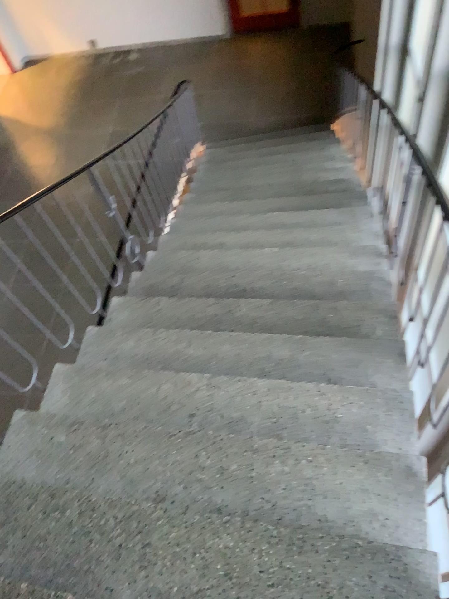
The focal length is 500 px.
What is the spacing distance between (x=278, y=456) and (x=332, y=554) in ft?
1.32

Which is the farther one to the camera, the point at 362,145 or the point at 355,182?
the point at 362,145

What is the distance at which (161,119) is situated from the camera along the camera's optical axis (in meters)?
4.02

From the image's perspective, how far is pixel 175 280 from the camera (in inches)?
123

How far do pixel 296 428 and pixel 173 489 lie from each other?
20.7 inches

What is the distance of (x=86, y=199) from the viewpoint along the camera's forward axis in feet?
8.52

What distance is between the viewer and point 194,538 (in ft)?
5.06

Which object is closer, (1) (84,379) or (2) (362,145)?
(1) (84,379)

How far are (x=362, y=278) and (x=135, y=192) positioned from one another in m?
1.55

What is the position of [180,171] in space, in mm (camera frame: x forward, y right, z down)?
(4410, -385, -1089)

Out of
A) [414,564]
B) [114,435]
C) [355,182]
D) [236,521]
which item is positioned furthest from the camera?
[355,182]

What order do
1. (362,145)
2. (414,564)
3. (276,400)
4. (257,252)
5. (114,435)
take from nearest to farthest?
(414,564) → (114,435) → (276,400) → (257,252) → (362,145)

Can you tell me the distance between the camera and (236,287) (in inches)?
117

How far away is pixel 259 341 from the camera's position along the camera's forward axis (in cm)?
246

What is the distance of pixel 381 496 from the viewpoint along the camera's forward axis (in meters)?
1.67

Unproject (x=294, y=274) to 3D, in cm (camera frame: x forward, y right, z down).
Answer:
(305, 44, -12)

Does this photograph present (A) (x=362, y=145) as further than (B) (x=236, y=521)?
Yes

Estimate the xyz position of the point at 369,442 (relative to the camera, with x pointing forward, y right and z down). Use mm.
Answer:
(1861, 548, 558)

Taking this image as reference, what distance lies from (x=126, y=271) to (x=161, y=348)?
2.74ft

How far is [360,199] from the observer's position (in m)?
4.06

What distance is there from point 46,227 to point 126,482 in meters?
1.15

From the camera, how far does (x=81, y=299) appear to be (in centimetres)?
254

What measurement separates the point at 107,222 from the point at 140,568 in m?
1.87
